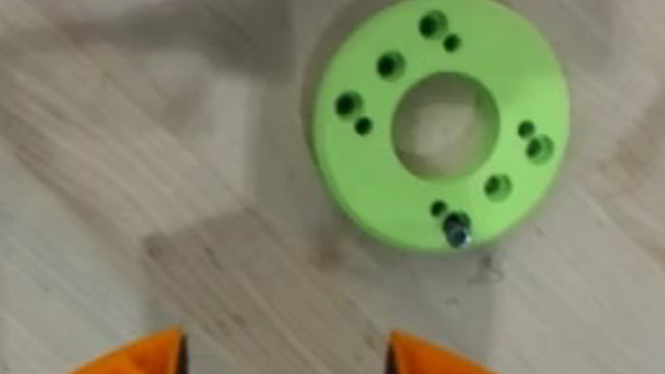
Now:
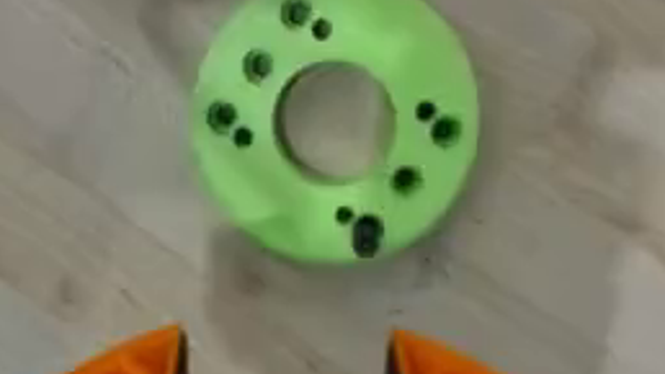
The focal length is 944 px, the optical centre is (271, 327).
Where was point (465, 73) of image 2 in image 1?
[563, 102]
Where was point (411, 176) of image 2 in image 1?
[499, 183]
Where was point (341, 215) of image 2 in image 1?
[435, 208]
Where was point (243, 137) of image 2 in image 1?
[363, 127]
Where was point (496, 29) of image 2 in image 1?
[583, 67]
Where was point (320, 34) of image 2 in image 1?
[450, 48]
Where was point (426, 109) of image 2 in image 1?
[526, 128]
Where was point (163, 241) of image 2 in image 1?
[256, 209]
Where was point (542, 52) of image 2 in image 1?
[617, 94]
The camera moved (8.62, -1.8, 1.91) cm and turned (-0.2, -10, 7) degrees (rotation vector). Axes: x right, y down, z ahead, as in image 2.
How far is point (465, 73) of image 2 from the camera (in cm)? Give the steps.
Same point in image 1: (563, 102)
Lens distortion: small
Without the rotation = (563, 102) rotated by (0.2, 10, -7) degrees = (723, 35)
Parallax in x = 723 - 465 = 258 px
Pixels from centre = 723 - 271 = 452 px
Depth = (focal length * move right - pixels from centre * move ahead) / parallax = (944 * 8.62 - 452 * 1.91) / 258 = (8137.28 - 863.32) / 258 = 7273.96 / 258 = 28.2 cm
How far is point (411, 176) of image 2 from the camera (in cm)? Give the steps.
Same point in image 1: (499, 183)
Lens distortion: small
Without the rotation = (499, 183) rotated by (0.2, 10, -7) degrees = (662, 132)
Parallax in x = 662 - 411 = 251 px
Pixels from centre = 662 - 271 = 391 px
Depth = (focal length * move right - pixels from centre * move ahead) / parallax = (944 * 8.62 - 391 * 1.91) / 251 = (8137.28 - 746.81) / 251 = 7390.47 / 251 = 29.4 cm
